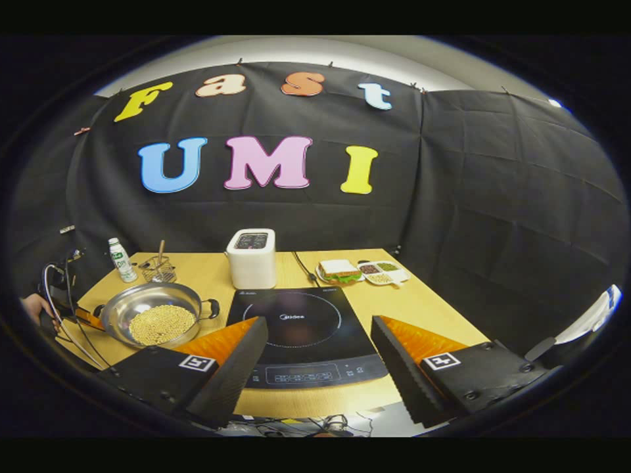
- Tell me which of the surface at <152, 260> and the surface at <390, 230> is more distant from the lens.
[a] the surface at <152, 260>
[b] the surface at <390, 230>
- b
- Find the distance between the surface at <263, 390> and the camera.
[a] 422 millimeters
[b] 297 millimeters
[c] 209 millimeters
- c
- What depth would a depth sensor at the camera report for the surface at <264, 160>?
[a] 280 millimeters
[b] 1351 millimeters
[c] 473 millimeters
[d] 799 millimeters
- d
